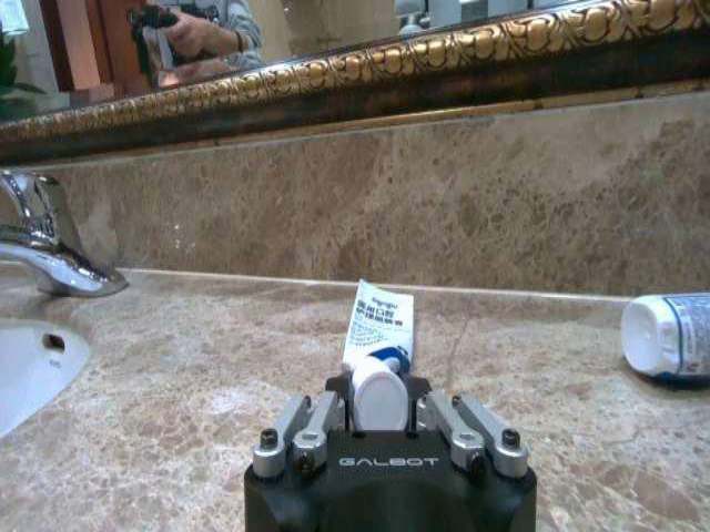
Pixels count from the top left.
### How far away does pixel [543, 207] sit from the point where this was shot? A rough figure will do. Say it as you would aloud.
three hundred thirteen millimetres

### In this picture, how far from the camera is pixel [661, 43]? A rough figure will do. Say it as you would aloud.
two hundred fifty-four millimetres

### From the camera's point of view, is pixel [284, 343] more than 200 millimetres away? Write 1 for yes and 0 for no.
1

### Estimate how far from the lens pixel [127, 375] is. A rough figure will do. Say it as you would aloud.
two hundred eighty-eight millimetres

